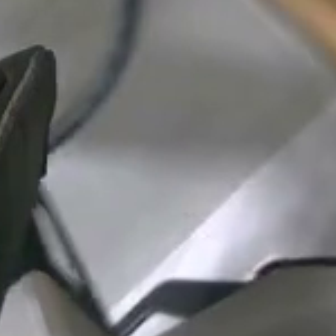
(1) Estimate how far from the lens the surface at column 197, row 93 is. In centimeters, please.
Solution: 81.8 centimeters
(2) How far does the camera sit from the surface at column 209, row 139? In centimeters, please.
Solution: 85.9 centimeters
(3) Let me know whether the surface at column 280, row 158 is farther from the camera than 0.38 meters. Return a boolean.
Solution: true
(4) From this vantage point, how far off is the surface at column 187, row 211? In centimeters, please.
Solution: 93.6 centimeters
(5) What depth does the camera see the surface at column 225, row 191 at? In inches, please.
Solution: 37.4 inches
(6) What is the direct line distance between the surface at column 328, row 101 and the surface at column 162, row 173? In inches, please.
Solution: 9.1 inches
